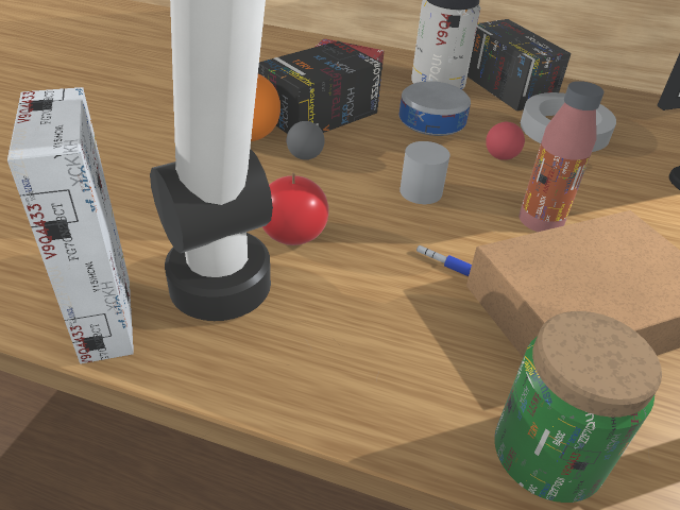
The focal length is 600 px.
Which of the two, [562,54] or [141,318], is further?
[562,54]

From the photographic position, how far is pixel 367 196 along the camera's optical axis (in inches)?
24.72

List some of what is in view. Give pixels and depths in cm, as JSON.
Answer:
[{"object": "box", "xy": [515, 63], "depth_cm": 77.0}, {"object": "ball", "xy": [505, 140], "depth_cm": 66.7}, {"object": "jar", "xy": [576, 405], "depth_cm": 32.4}, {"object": "can", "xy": [434, 107], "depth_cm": 71.1}]

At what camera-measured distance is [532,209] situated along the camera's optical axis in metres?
0.587

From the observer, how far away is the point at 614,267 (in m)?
0.489

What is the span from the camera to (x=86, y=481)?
3.444ft

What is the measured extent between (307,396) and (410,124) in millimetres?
411

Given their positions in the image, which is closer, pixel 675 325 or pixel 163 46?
pixel 675 325

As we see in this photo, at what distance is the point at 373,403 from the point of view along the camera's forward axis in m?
0.433

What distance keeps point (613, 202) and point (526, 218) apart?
0.385 feet

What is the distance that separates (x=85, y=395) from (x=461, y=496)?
28.1 centimetres

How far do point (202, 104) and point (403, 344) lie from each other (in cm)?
24.0

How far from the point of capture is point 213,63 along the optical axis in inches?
12.84

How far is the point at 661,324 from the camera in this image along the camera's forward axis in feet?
1.465

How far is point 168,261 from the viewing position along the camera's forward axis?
0.484 m

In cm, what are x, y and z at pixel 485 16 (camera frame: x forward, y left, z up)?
(97.6, -23.5, 38.7)

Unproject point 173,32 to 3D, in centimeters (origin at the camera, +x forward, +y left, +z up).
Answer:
(32.8, 9.1, 12.1)
